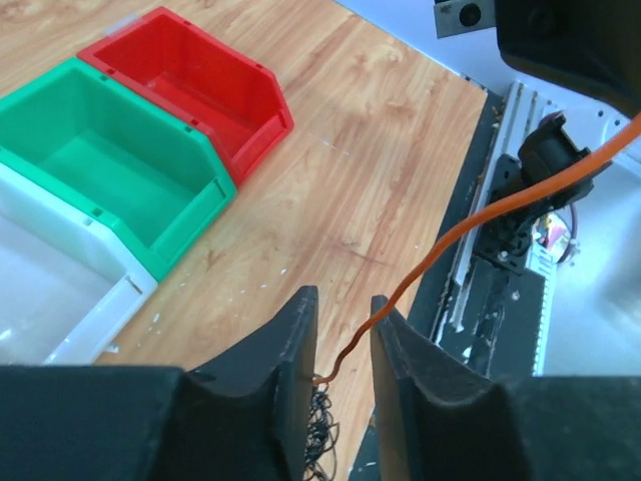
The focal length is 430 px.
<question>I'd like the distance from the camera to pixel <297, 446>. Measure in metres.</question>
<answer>0.105</answer>
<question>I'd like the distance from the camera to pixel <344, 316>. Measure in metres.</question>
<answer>0.435</answer>
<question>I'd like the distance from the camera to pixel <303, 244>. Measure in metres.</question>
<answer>0.463</answer>
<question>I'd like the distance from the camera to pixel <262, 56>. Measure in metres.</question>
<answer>0.592</answer>
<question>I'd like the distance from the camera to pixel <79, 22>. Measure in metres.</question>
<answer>0.527</answer>
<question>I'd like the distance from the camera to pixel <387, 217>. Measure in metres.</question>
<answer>0.514</answer>
